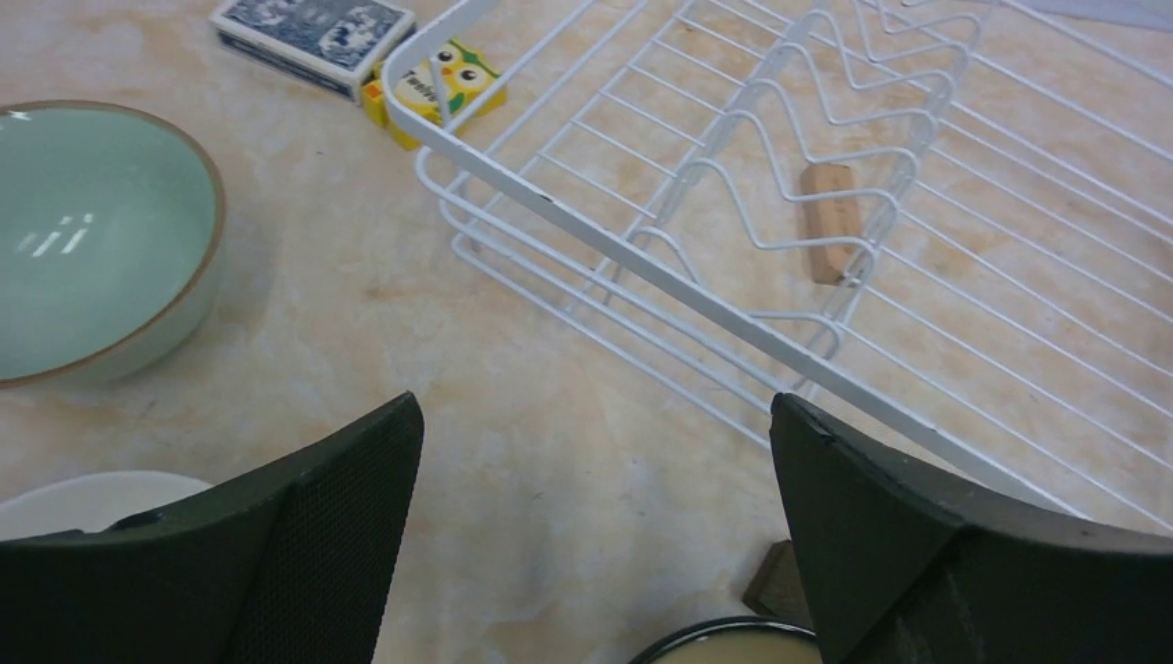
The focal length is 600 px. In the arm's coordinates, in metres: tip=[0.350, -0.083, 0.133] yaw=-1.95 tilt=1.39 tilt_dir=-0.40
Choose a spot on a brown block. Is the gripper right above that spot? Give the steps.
Brown block: at (833, 213)
Spot straight below the gripper: (554, 515)
Gap right in the picture ≈ 0.145 m
Gap up in the picture ≈ 0.165 m
Picture right, in the arm's axes = (cos(yaw), sin(yaw)) = (cos(-1.95), sin(-1.95)) = (-0.370, -0.929)
Picture up, in the arm's axes = (-sin(yaw), cos(yaw)) = (0.929, -0.370)
Move = gap right × picture right + gap up × picture up = 0.145 × (-0.370, -0.929) + 0.165 × (0.929, -0.370) = (0.100, -0.196) m
New position = tip + move = (0.350, -0.083) + (0.100, -0.196) = (0.450, -0.279) m
Length of the move = √(0.100² + (-0.196)²) = 0.220 m
Lined up (within 0.02 m)? 0.220 ≥ 0.02, so no
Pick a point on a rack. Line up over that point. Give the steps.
Rack: at (984, 345)
Spot straight below the gripper: (554, 515)
Gap right in the picture ≈ 0.229 m
Gap up in the picture ≈ 0.099 m
Picture right, in the arm's axes = (cos(yaw), sin(yaw)) = (cos(-1.95), sin(-1.95)) = (-0.370, -0.929)
Picture up, in the arm's axes = (-sin(yaw), cos(yaw)) = (0.929, -0.370)
Move = gap right × picture right + gap up × picture up = 0.229 × (-0.370, -0.929) + 0.099 × (0.929, -0.370) = (0.007, -0.249) m
New position = tip + move = (0.350, -0.083) + (0.007, -0.249) = (0.357, -0.332) m
Length of the move = √(0.007² + (-0.249)²) = 0.249 m
Already lined up (within 0.02 m)? 0.249 ≥ 0.02, so no
